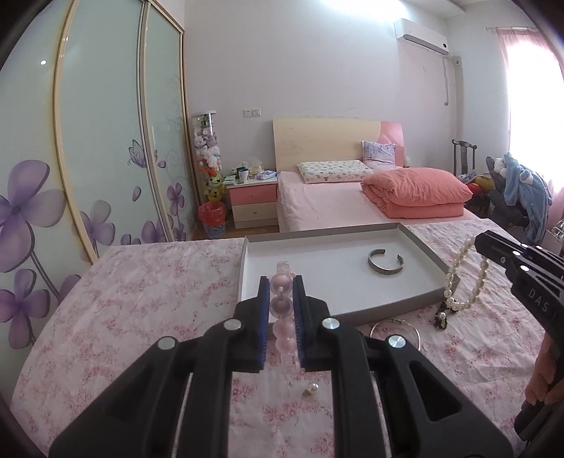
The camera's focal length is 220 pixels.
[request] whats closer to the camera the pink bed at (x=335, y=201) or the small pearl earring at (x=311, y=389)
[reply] small pearl earring
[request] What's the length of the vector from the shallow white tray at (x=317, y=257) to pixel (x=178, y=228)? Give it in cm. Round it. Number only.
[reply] 160
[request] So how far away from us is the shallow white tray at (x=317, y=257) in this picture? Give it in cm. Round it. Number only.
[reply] 38
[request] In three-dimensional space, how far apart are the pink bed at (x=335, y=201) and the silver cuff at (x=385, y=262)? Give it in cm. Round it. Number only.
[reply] 113
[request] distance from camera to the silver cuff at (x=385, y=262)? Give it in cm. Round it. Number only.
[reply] 35
